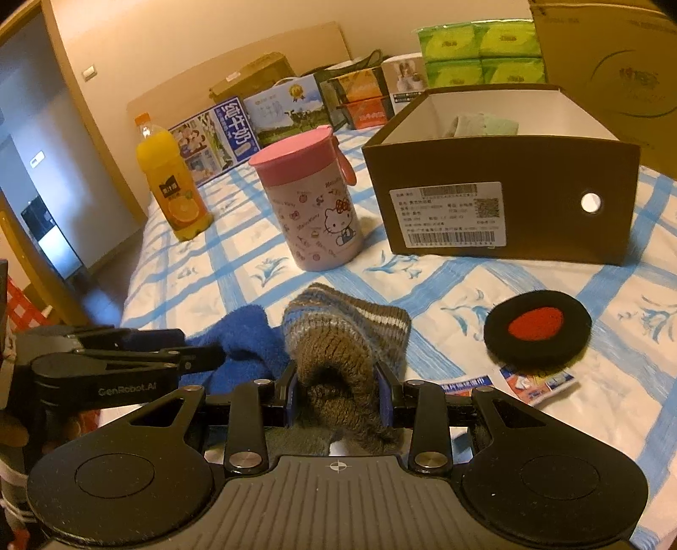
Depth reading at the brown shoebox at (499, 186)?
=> About 0.224 m.
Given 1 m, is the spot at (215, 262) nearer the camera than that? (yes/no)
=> Yes.
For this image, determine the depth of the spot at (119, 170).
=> About 1.380 m.
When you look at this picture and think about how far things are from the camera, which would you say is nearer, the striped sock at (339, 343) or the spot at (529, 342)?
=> The striped sock at (339, 343).
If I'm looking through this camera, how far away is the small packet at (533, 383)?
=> About 0.173 m.
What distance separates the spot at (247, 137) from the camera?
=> About 0.922 m.
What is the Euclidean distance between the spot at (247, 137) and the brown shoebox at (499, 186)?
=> About 0.923 m.
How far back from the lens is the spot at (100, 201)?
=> About 2.113 m.
